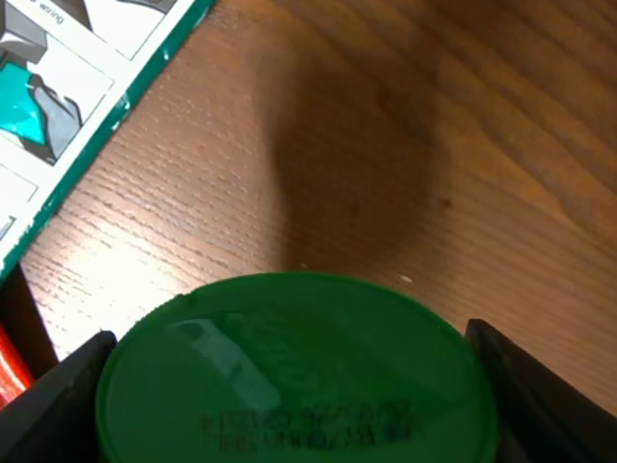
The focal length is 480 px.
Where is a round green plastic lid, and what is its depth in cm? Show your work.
Pixel: (290, 368)
Edges: (105, 368), (481, 368)
Size in pixels = 481 − 105 = 376 px
True size ≈ 6.1 cm
Depth = focal length × true size ÷ size in pixels = 480 × 6.1 ÷ 376 = 7.8 cm
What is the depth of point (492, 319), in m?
0.207
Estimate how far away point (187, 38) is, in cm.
18.0
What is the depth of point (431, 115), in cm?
19.2
